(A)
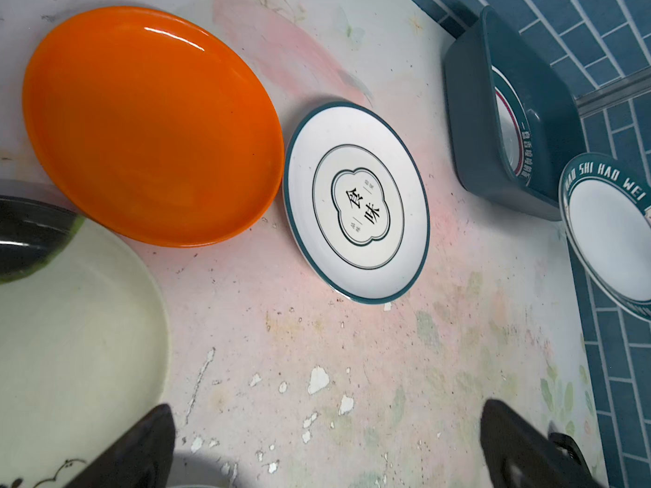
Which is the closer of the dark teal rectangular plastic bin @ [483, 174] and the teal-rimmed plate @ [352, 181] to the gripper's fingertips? the teal-rimmed plate
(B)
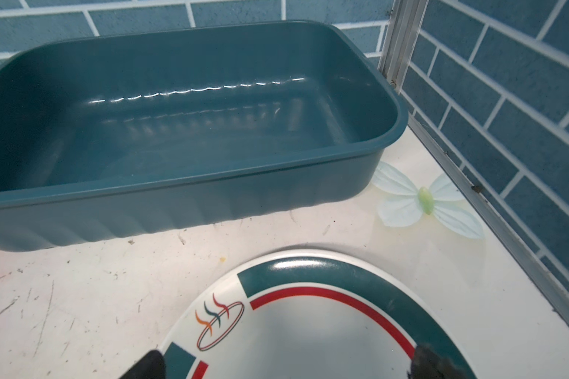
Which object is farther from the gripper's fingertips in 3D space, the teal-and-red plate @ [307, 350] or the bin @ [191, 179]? the bin
